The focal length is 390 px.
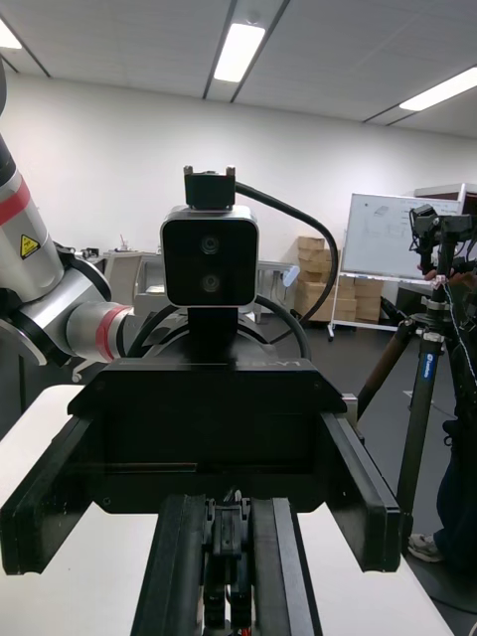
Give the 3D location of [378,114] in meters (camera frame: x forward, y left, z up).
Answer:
(4.876, -1.827, 2.576)

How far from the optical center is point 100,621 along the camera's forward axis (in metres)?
0.464

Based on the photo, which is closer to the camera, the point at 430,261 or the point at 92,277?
the point at 92,277

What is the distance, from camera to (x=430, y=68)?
11.824 feet

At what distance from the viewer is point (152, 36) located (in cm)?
347.0

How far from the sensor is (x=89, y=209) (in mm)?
4843

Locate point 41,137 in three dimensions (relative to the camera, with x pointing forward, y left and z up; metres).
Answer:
(4.647, 2.303, 2.182)

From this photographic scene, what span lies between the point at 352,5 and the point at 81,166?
11.040ft

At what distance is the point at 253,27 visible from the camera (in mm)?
3156

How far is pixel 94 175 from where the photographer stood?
15.710 feet

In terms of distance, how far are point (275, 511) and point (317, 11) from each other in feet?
12.230

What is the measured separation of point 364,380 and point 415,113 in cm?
350.2

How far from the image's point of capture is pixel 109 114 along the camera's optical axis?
471.5cm

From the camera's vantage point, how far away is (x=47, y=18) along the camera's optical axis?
3362 mm

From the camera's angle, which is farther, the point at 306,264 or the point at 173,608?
the point at 306,264

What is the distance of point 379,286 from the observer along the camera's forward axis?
196.54 inches

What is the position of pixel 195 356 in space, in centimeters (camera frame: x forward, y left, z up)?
(18.4, 1.8, -1.7)

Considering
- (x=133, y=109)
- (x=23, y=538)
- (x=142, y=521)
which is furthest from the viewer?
(x=133, y=109)

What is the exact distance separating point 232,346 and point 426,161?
6.210m

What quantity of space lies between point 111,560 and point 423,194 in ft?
19.228

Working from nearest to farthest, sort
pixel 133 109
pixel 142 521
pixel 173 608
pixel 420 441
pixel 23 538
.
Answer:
1. pixel 173 608
2. pixel 23 538
3. pixel 142 521
4. pixel 420 441
5. pixel 133 109

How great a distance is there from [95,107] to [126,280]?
2.941 m

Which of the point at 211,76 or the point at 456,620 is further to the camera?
the point at 211,76
